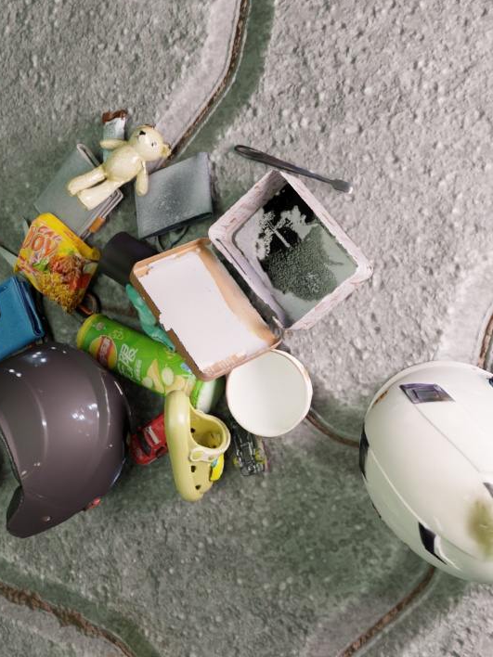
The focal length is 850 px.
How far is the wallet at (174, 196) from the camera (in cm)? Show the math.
Edge pixels: (136, 212), (212, 183)
Actual size across the view ≈ 11.4 cm
Size in the image = √((212 − 136)² + (212 − 183)²) = 81 px
Distance from the camera = focal length × actual size ÷ size in the image = 850 × 11.4 ÷ 81 = 119.6 cm
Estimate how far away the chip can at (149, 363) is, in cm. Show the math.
Edge pixels: (80, 326), (216, 401)
Actual size across the view ≈ 21.8 cm
Size in the image = √((216 − 80)² + (401 − 326)²) = 155 px
Distance from the camera = focal length × actual size ÷ size in the image = 850 × 21.8 ÷ 155 = 119.5 cm
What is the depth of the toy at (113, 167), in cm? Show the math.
Edge pixels: (152, 126), (89, 209)
Actual size across the view ≈ 14.5 cm
Size in the image = √((152 − 89)² + (209 − 126)²) = 104 px
Distance from the camera = focal length × actual size ÷ size in the image = 850 × 14.5 ÷ 104 = 118.5 cm
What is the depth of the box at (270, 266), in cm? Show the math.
Edge pixels: (165, 333), (333, 217)
Actual size across the view ≈ 25.9 cm
Size in the image = √((333 − 165)² + (333 − 217)²) = 204 px
Distance from the camera = focal length × actual size ÷ size in the image = 850 × 25.9 ÷ 204 = 107.9 cm
